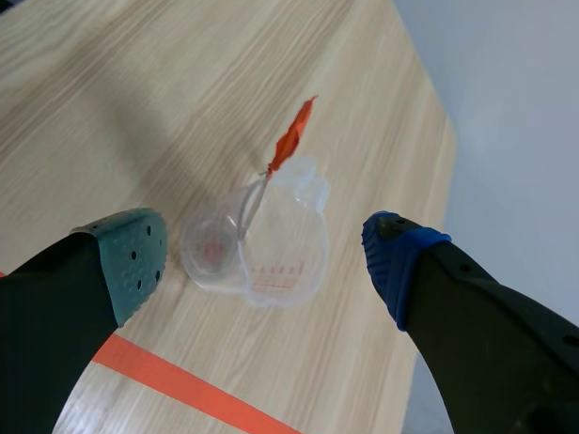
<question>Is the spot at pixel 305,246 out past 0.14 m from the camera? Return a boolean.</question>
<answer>True</answer>
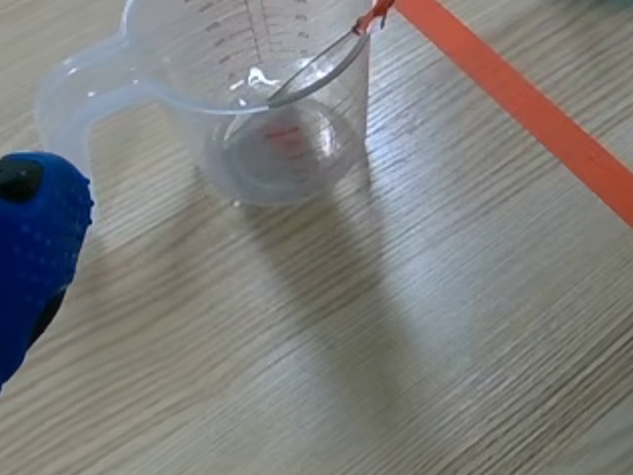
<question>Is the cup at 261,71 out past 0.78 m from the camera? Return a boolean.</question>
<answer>False</answer>
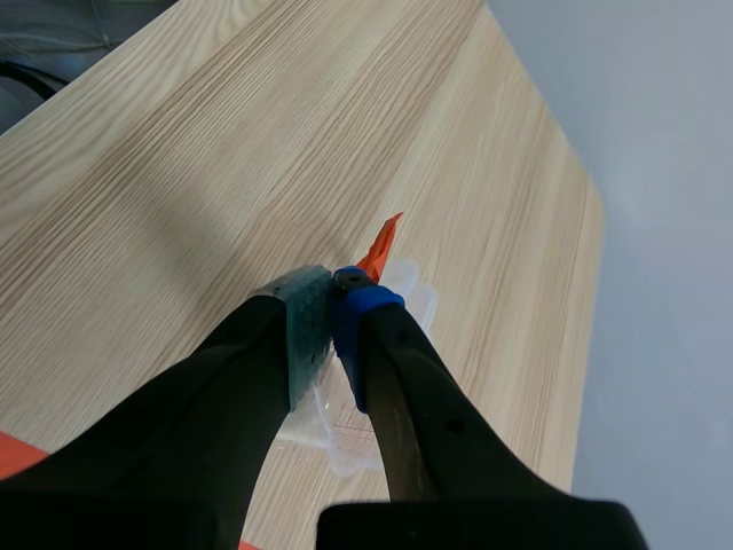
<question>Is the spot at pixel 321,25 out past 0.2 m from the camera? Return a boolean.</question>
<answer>True</answer>
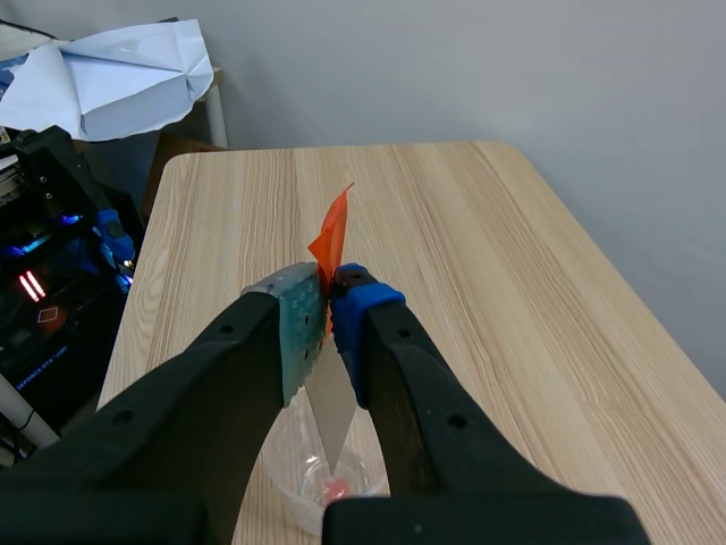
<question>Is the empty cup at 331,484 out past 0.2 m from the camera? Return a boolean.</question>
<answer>True</answer>
